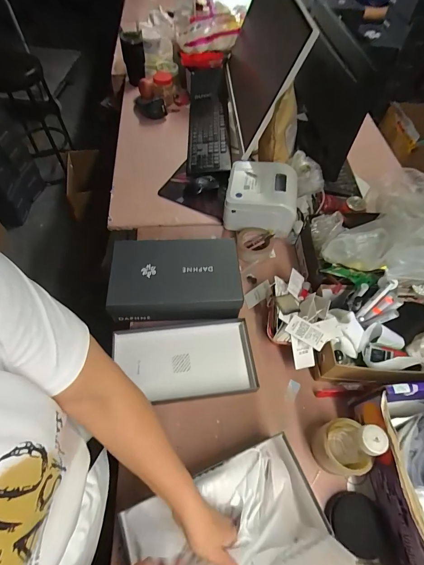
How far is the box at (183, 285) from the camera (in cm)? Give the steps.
Endpoints: (108, 283), (241, 281)
True size ≈ 32.3 cm
Apparent size = sqrt((241 - 108)^2 + (283 - 281)^2) = 133 px
Focal length ≈ 300 px
Distance = focal length * true size / apparent size = 300 * 32.3 / 133 = 72.9 cm
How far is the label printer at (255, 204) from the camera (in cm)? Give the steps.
Endpoints: (275, 162), (275, 237)
True size ≈ 21.6 cm
Apparent size = 237 - 162 = 75 px
Distance = focal length * true size / apparent size = 300 * 21.6 / 75 = 86.4 cm
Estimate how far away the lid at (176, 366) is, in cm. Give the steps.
Endpoints: (113, 360), (250, 344)
True size ≈ 30.5 cm
Apparent size = sqrt((250 - 113)^2 + (360 - 344)^2) = 138 px
Distance = focal length * true size / apparent size = 300 * 30.5 / 138 = 66.3 cm
